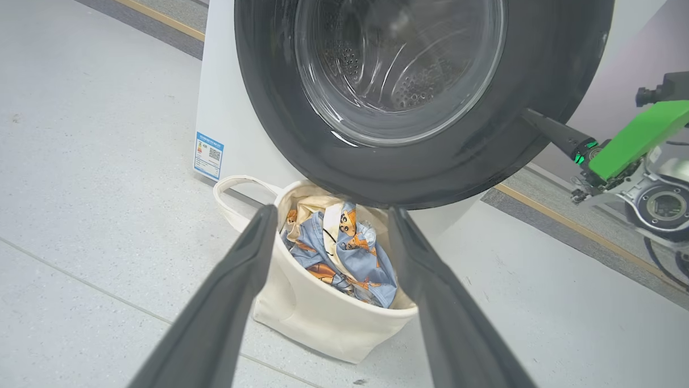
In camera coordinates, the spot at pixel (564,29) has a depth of 0.319m.
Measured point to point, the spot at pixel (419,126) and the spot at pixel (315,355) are 0.452m apart.
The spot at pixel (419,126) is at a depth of 0.474m.
